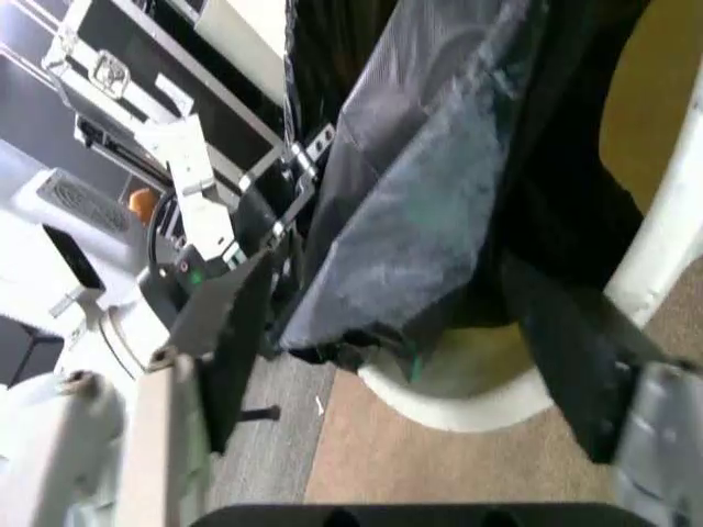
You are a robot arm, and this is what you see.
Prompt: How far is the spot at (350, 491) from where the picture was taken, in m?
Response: about 0.665 m

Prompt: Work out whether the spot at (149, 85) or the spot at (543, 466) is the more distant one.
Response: the spot at (149, 85)

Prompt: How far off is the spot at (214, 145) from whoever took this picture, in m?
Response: about 1.108 m

